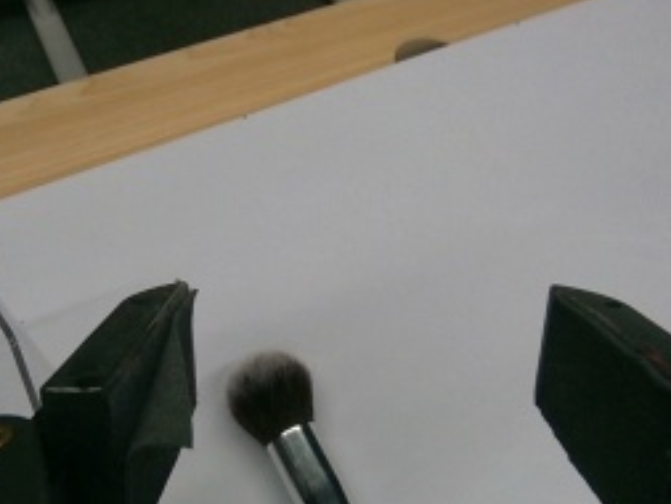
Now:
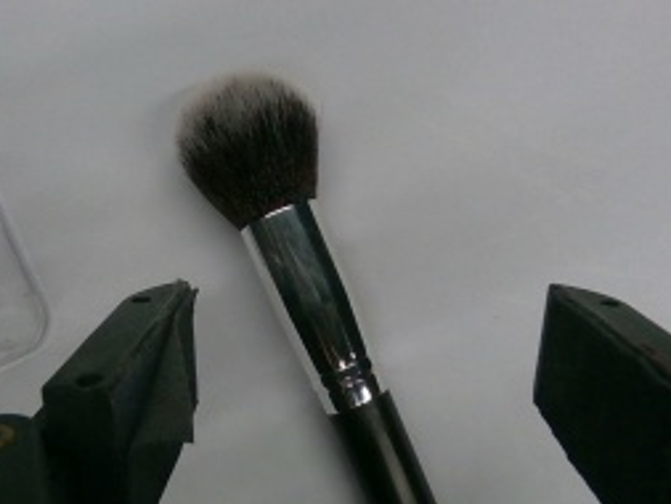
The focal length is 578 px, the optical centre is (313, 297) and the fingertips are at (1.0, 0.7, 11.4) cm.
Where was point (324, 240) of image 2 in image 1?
[322, 447]
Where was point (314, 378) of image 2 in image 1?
out of view
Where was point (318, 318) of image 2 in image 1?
[322, 496]
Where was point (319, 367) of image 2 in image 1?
out of view
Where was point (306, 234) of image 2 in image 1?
[308, 443]
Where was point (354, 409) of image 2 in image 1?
out of view
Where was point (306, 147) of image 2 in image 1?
[305, 389]
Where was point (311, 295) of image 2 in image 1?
[316, 481]
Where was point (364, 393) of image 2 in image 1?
out of view
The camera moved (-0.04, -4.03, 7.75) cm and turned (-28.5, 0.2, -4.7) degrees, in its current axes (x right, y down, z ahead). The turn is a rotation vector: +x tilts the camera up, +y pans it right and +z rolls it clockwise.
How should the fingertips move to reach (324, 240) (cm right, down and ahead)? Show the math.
In image 1: (322, 447)
Lens distortion: small
Without the rotation = (322, 447) rotated by (28.5, -0.2, 4.7) degrees = (320, 154)
Shift in y = 154 - 240 = -86 px
Pixels from centre = 154 - 297 = -143 px
Depth = (focal length * move down - pixels from centre * move ahead) / shift = (578 * (-4.03) - (-143) * 7.75) / (-86) = (-2329.34 - (-1108.25)) / (-86) = -1221.09 / (-86) = 14.2 cm
Right of the camera = (x - centre x) * depth / focal length = (324 - 313) * 14.2 / 578 = 0.3 cm
Down from the camera = (y - centre y) * depth / focal length = (240 - 297) * 14.2 / 578 = -1.4 cm
Offset = (right, down, depth) - fingertips = (0.3, -1.4, 14.2) - (1.0, 0.7, 11.4) = (-0.7, -2.1, 2.8) cm
Would the fingertips close on that exact spot? no
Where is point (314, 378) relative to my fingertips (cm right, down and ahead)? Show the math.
In image 1: out of view, so can't triangulate
Depth ~ 14.3 cm
Right of the camera = (x - centre x) * depth / focal length = (314 - 313) * 14.3 / 578 = 0.0 cm
Down from the camera = (y - centre y) * depth / focal length = (378 - 297) * 14.3 / 578 = 2.0 cm
Offset = (right, down, depth) - fingertips = (0.0, 2.0, 14.3) - (1.0, 0.7, 11.4) = (-1.0, 1.3, 2.9) cm
Would the fingertips close on that exact spot? no
